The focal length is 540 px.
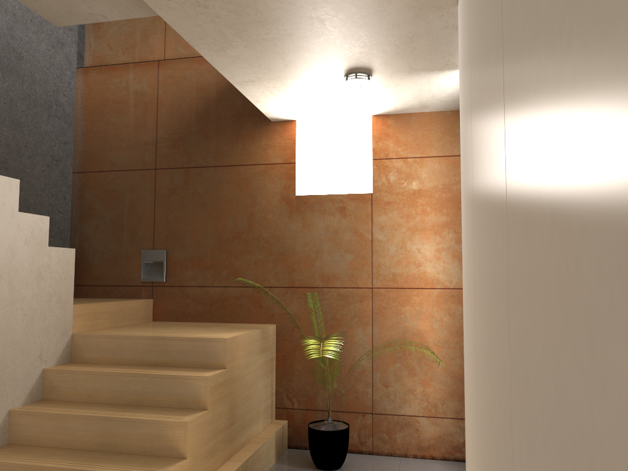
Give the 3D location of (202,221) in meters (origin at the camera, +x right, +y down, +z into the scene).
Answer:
(-0.90, -0.11, 4.40)

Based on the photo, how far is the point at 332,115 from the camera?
13.7 feet

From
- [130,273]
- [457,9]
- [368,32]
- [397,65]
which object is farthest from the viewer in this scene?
[130,273]

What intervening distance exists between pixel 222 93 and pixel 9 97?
157 cm

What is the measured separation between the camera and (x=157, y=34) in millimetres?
4740

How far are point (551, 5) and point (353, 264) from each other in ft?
11.9

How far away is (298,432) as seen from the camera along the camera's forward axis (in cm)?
409

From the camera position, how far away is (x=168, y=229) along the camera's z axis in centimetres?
446

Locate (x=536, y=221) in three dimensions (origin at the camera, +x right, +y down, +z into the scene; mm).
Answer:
(238, -15, 582)

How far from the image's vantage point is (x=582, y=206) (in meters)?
0.40

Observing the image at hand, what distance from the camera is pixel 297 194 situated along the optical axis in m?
4.31

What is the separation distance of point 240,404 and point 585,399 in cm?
325

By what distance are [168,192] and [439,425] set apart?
277 centimetres

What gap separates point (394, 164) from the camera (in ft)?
13.4

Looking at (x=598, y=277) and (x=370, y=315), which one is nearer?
(x=598, y=277)

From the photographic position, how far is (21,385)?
303 centimetres

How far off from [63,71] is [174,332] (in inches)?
101

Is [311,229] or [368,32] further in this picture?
[311,229]

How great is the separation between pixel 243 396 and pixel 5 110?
8.87ft

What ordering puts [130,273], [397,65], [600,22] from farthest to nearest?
1. [130,273]
2. [397,65]
3. [600,22]

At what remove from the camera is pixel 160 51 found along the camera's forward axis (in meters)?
4.72

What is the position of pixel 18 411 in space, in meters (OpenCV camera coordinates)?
(-1.60, 0.95, 2.93)
